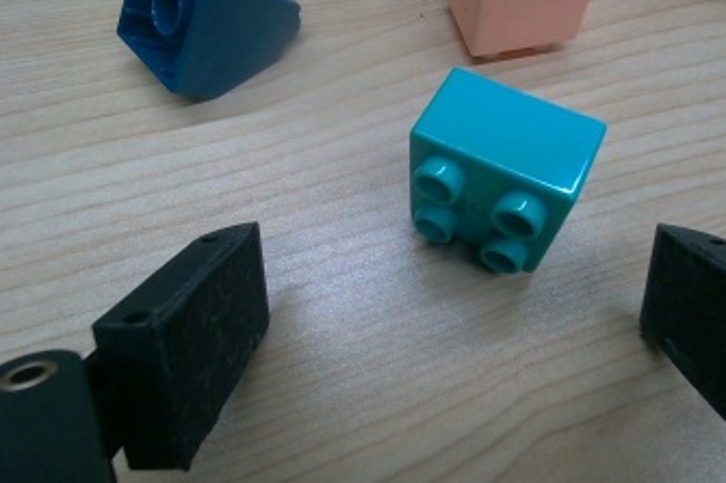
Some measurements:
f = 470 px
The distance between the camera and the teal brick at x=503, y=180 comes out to three inches.
